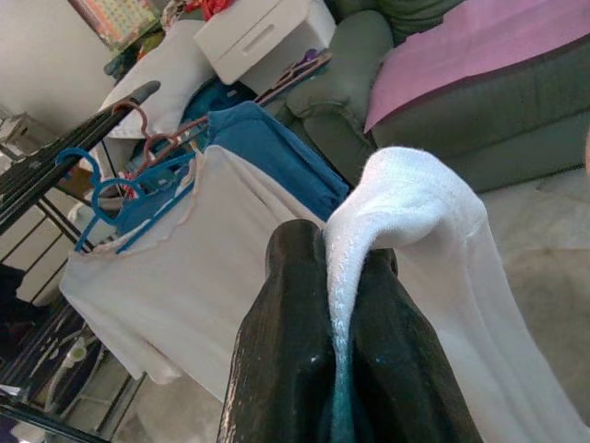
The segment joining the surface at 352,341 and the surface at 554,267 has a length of 1.006m.
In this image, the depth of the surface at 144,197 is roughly 0.648m.
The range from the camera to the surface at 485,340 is 0.125m.
